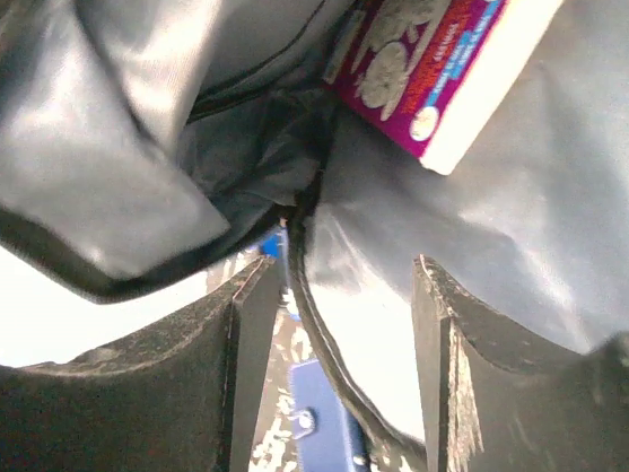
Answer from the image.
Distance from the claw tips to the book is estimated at 22.7 cm.
